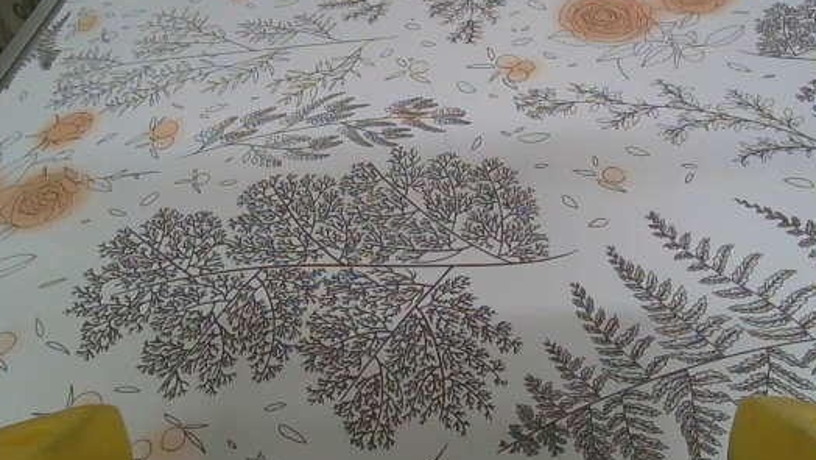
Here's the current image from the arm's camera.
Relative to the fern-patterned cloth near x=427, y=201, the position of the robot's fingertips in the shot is lower.
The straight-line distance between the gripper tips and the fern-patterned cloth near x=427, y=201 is 4.7in.
